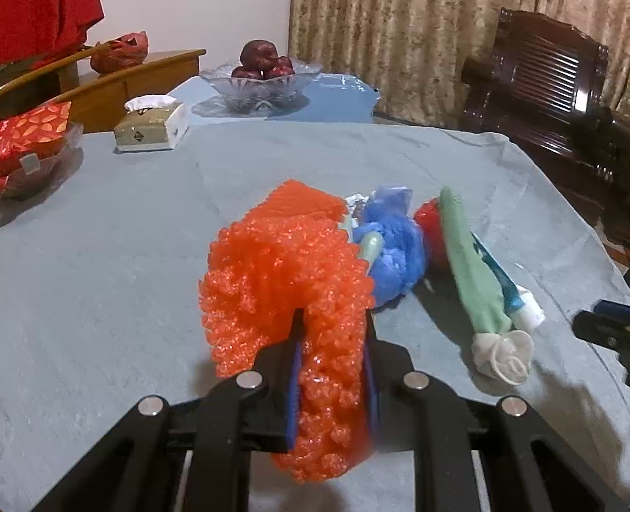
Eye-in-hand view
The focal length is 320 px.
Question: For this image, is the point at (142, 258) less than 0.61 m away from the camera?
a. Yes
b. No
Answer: a

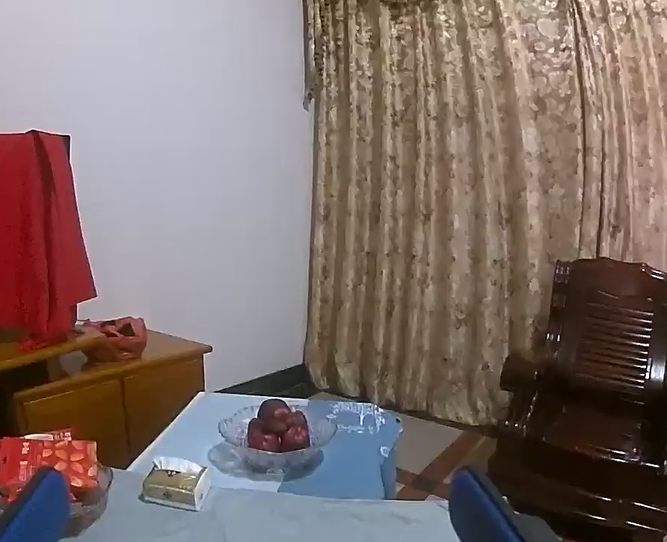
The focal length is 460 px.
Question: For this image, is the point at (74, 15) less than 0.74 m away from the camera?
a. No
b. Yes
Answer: a

